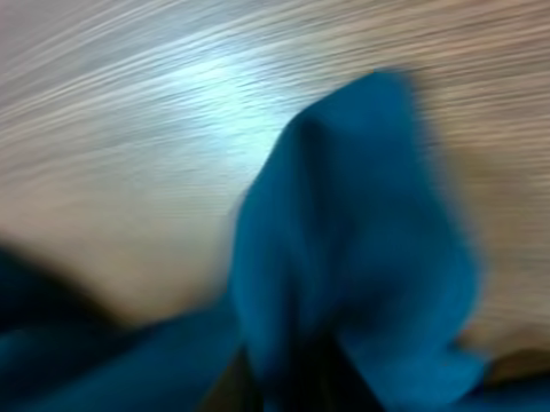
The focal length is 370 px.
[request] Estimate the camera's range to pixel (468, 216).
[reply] It's roughly 12.1 cm from the lens.
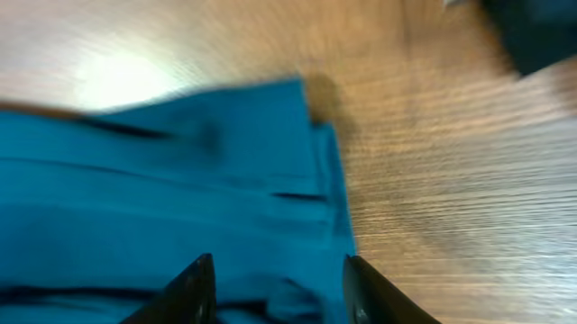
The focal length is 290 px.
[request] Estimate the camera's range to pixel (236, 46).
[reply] It's roughly 15.1 cm from the lens.
